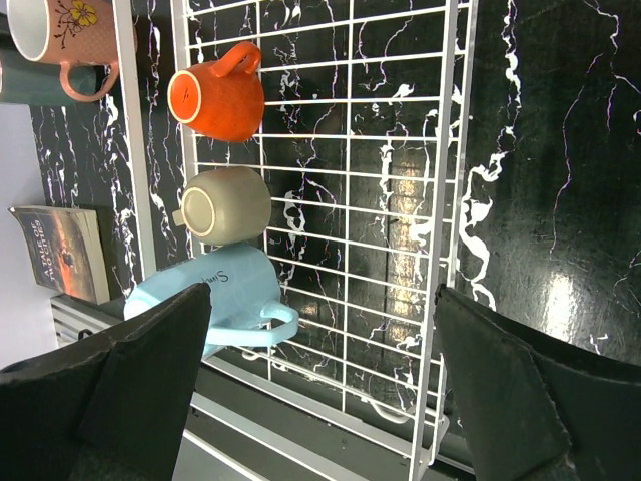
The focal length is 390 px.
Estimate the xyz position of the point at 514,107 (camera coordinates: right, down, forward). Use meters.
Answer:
(0.130, -0.094, 0.265)

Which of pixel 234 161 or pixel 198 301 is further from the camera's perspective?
pixel 234 161

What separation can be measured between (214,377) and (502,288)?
0.378 meters

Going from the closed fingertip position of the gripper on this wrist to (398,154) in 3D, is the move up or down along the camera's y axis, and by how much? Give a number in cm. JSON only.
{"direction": "up", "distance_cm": 9.2}

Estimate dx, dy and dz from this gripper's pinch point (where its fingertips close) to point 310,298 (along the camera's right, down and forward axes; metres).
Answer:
(-0.012, 0.034, 0.247)

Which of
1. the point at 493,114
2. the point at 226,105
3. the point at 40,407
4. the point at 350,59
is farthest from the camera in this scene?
the point at 350,59

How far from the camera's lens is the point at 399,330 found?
350 mm

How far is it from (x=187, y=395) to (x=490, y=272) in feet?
0.797

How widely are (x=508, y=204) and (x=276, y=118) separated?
22.0 cm

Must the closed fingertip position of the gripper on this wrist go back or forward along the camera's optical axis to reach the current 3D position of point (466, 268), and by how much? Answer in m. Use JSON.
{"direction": "forward", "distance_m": 0.157}

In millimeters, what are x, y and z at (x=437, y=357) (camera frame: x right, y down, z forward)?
(95, 95, 330)

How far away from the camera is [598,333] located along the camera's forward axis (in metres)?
0.266

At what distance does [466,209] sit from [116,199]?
1.558 feet

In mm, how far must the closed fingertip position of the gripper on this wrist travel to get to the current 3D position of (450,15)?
145

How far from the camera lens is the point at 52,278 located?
0.671m

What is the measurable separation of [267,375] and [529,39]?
397 millimetres

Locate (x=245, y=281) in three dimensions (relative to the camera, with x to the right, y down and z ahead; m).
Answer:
(-0.065, 0.030, 0.323)

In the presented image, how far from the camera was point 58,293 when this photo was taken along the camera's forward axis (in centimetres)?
72.5

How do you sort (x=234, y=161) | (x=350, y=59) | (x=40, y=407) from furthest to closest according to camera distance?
(x=234, y=161) → (x=350, y=59) → (x=40, y=407)

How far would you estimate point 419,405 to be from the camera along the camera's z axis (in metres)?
0.233

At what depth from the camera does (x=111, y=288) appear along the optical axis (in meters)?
0.609

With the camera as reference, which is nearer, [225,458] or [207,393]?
[225,458]

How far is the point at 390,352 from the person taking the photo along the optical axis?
35.9 cm

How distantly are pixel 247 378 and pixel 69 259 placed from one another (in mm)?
414

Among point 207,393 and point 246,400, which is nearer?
point 246,400

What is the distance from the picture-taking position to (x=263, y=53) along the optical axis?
365mm

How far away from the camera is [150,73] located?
456mm
